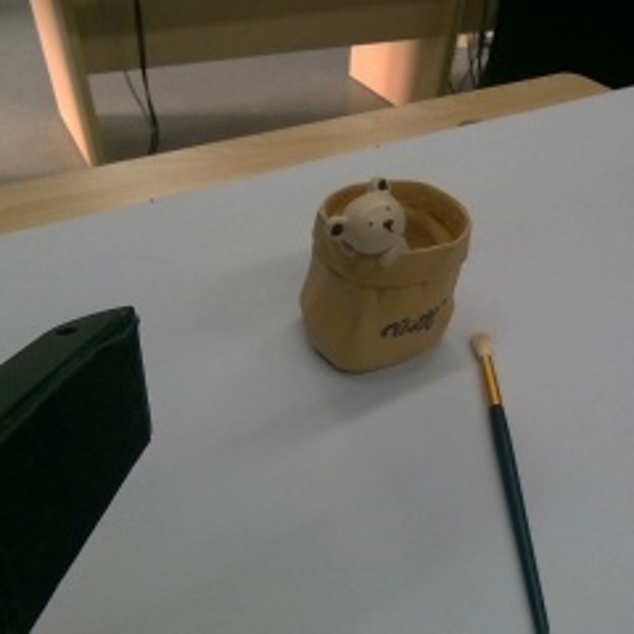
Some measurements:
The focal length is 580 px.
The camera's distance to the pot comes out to 265 mm.
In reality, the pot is 75 mm wide.
